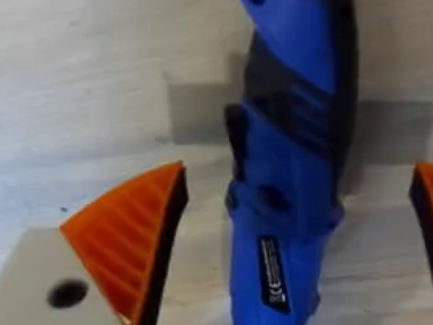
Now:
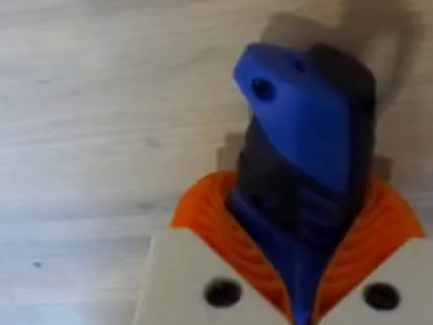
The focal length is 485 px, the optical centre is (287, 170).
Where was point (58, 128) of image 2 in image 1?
[85, 67]
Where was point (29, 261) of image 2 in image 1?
[56, 207]
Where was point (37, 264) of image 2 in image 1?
[63, 209]
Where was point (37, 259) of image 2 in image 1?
[63, 204]
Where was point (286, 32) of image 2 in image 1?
out of view
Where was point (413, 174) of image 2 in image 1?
[395, 89]
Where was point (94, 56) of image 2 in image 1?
out of view
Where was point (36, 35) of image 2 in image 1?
out of view
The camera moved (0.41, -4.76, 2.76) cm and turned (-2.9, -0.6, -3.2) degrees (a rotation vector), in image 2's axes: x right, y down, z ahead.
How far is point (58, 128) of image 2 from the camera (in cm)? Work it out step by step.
Match in image 1: (85, 67)
Lens distortion: small
Corrected for the turn = (85, 67) rotated by (2.9, 0.6, 3.2) degrees = (95, 30)
Shift in y = 30 - 128 = -98 px
Pixels from centre = 30 - 170 = -140 px
Depth = (focal length * move down - pixels from centre * move ahead) / shift = (485 * (-4.76) - (-140) * 2.76) / (-98) = (-2308.6 - (-386.4)) / (-98) = -1922.2 / (-98) = 19.6 cm
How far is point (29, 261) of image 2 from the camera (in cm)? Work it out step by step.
Match in image 1: (56, 207)
Lens distortion: small
Corrected for the turn = (56, 207) rotated by (2.9, 0.6, 3.2) degrees = (62, 170)
Shift in y = 170 - 261 = -91 px
Pixels from centre = 170 - 170 = 0 px
Depth = (focal length * move down - pixels from centre * move ahead) / shift = (485 * (-4.76) - 0 * 2.76) / (-91) = (-2308.6 - 0) / (-91) = -2308.6 / (-91) = 25.4 cm
